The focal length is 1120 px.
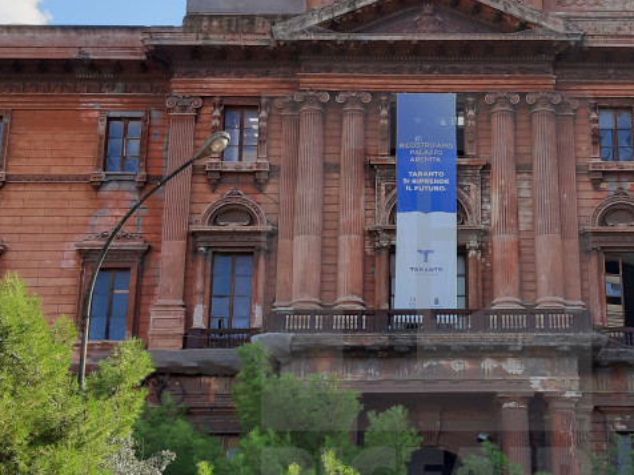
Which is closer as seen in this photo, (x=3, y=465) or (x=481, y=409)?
(x=3, y=465)

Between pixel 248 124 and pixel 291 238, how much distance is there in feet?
13.1

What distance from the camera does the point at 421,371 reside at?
2806 cm

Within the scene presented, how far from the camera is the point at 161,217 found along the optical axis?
107 ft

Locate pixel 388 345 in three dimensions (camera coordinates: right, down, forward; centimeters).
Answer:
(180, 270, 2804)

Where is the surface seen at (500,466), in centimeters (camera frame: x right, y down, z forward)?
(357, 447, 2162)

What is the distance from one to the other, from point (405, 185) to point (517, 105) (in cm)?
424

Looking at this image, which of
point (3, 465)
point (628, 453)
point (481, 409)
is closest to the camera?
point (3, 465)

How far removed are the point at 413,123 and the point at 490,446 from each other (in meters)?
11.9

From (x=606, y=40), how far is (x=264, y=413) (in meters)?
16.9

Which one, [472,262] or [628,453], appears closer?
[628,453]

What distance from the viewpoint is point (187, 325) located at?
30986 millimetres

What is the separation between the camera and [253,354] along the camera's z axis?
22123mm

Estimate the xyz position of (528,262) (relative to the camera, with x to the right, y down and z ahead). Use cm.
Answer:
(581, 70, 3045)

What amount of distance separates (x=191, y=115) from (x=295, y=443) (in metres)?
14.2

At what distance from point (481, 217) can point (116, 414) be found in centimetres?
1677

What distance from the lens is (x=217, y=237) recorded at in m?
31.9

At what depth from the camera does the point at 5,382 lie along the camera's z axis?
49.8ft

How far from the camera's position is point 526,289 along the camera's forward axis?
99.0 ft

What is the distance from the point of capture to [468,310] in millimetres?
28525

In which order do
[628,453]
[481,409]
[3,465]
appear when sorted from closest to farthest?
[3,465] → [628,453] → [481,409]

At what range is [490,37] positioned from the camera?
31.6m

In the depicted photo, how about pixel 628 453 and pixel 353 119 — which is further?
pixel 353 119
